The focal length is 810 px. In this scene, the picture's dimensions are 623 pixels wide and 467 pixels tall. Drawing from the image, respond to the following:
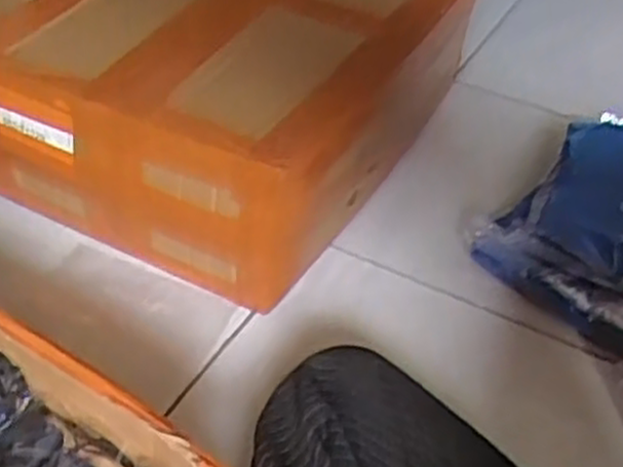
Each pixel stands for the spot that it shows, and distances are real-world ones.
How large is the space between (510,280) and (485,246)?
4.5cm

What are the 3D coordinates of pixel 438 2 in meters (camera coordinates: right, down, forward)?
(0.140, -0.257, 0.989)

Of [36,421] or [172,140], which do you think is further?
[172,140]

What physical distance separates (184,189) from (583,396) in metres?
0.440

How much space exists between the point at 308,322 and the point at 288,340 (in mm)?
37

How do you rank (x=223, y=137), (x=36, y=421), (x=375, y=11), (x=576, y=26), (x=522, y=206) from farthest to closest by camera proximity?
(x=576, y=26)
(x=375, y=11)
(x=522, y=206)
(x=223, y=137)
(x=36, y=421)

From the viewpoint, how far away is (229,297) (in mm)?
859

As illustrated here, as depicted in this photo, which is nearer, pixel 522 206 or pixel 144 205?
pixel 144 205

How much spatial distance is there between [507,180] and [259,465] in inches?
21.89

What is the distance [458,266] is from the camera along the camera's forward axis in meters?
0.918

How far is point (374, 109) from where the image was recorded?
86.2 cm

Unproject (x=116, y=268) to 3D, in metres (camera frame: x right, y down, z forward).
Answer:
(-0.217, 0.039, 0.881)

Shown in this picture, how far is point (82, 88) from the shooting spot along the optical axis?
2.576 ft

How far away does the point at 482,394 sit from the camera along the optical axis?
818mm

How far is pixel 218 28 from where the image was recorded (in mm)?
943

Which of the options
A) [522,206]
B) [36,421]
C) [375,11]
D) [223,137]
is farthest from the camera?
[375,11]

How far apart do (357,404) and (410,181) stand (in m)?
0.418

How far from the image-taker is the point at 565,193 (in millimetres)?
894

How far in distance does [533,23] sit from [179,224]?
873mm

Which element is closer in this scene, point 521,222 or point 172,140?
point 172,140

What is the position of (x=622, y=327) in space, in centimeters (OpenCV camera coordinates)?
(30.6, 9.7, 83.5)

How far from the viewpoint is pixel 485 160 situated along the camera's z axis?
1041 millimetres

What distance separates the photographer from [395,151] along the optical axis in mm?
993
